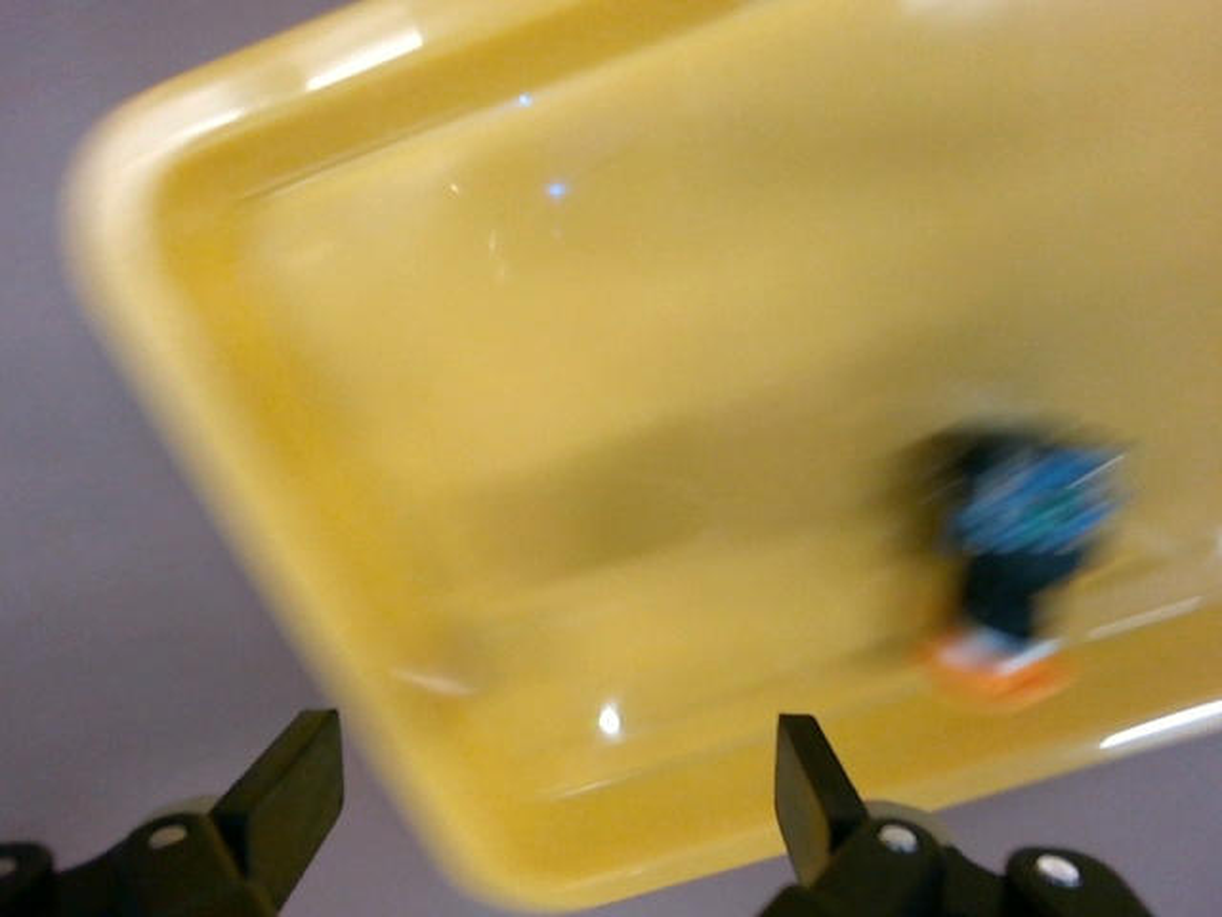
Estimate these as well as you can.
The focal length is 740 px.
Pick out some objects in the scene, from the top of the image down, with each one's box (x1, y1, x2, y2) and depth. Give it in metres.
1. yellow plastic tray: [67, 0, 1222, 907], 0.211 m
2. small blue black toy: [938, 428, 1121, 676], 0.199 m

